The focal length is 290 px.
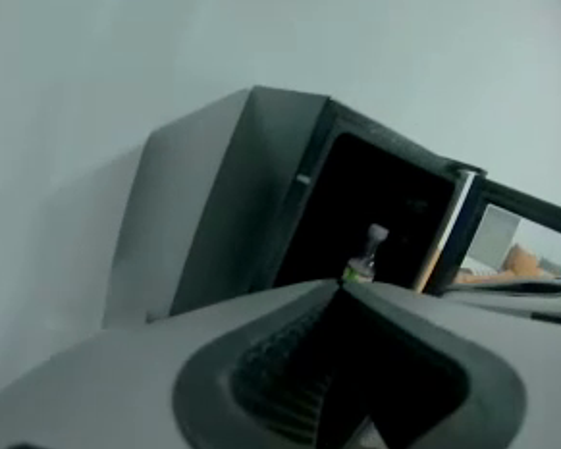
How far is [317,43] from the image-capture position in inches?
23.75

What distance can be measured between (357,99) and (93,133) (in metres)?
0.629

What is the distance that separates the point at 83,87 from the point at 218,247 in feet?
1.271

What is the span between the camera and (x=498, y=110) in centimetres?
94.6

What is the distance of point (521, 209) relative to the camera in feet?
1.375

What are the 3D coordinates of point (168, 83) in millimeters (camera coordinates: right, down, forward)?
(-225, -257, 509)

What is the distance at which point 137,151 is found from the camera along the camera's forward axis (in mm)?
549

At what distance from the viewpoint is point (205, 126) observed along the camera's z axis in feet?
2.062

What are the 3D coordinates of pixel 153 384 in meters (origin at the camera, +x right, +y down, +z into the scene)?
(-0.025, 0.032, 0.057)

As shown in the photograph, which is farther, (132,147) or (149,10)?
(132,147)

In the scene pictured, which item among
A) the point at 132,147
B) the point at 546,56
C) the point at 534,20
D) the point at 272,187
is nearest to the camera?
the point at 272,187

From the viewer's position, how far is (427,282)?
0.564 m

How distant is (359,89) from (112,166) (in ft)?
2.032

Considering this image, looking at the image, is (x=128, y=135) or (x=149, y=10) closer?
(x=149, y=10)

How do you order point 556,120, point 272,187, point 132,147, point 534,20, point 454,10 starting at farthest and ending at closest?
point 556,120 → point 534,20 → point 454,10 → point 132,147 → point 272,187

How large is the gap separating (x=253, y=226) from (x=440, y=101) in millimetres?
792

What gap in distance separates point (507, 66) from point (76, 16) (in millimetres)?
1436

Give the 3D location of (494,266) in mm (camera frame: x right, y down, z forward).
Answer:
(397, 103, 478)

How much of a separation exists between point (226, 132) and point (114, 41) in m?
0.303

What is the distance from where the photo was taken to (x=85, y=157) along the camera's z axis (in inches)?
20.25

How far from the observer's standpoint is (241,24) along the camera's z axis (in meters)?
0.534

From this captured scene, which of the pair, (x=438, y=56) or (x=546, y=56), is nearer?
(x=438, y=56)

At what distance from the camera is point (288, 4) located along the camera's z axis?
537 mm
